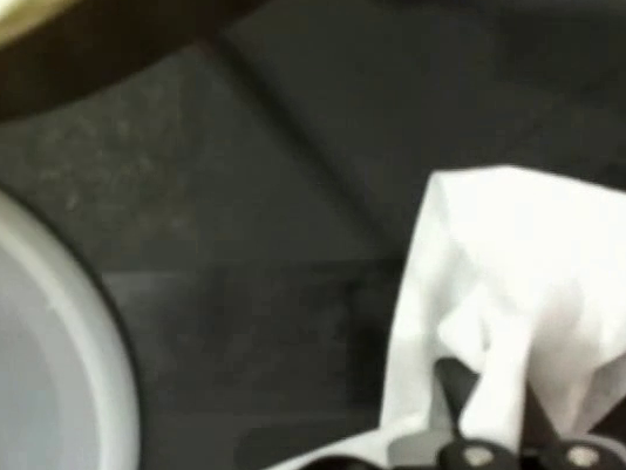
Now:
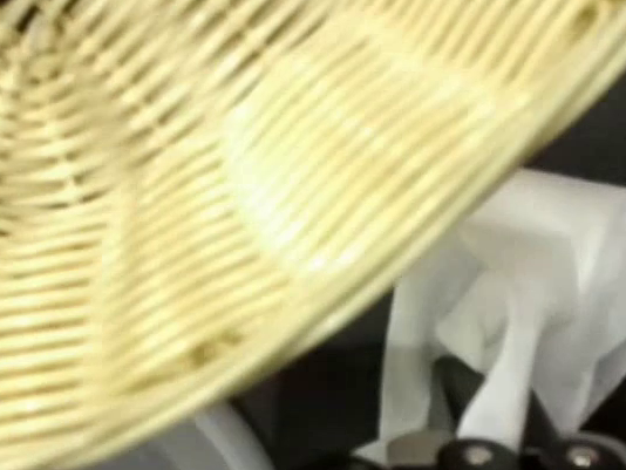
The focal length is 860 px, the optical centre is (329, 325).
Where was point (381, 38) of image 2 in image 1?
out of view
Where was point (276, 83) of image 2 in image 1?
out of view
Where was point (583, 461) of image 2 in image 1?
on the gripper
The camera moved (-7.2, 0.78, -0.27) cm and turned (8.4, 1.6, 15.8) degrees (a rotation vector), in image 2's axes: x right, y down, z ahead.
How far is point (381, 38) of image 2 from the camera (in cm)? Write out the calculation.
In image 1: out of view, so can't triangulate
Depth ≈ 14.8 cm
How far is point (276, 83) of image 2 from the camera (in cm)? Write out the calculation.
In image 1: out of view, so can't triangulate
Depth ≈ 15.8 cm
